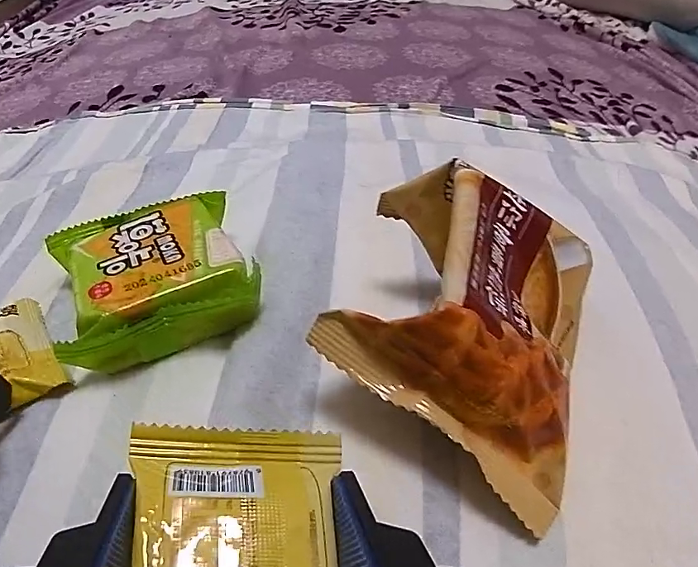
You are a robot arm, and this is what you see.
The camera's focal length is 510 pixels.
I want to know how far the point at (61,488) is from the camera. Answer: 0.122 m
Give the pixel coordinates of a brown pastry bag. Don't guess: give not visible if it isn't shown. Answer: (492,340)
